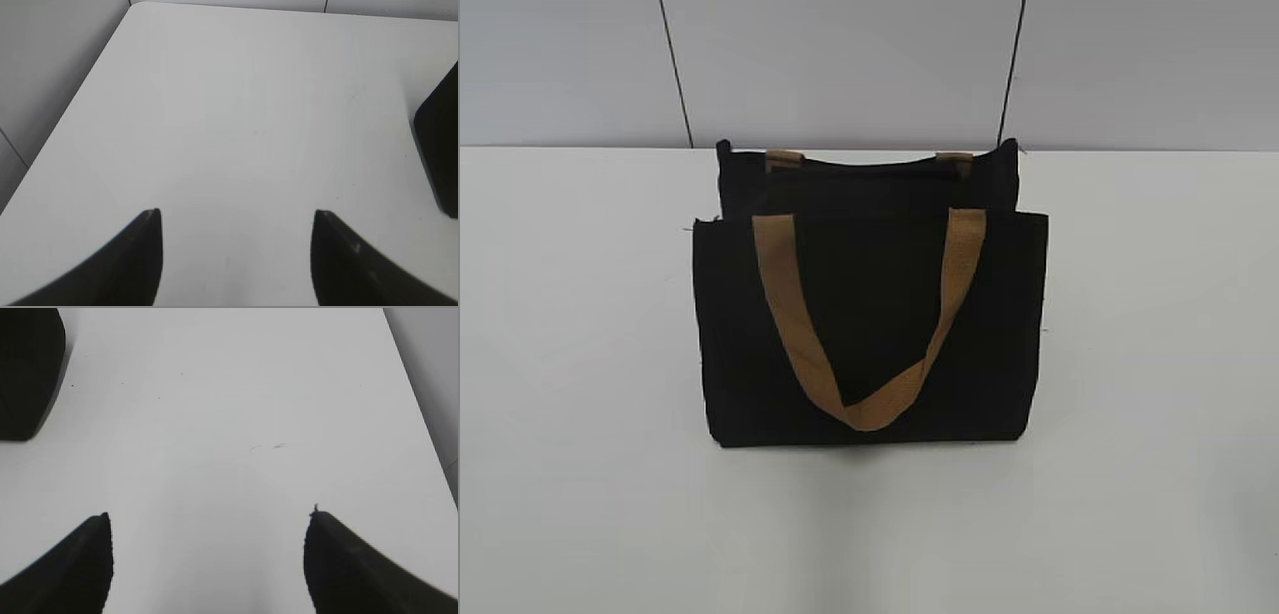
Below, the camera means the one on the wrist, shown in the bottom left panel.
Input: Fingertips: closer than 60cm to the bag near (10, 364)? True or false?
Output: true
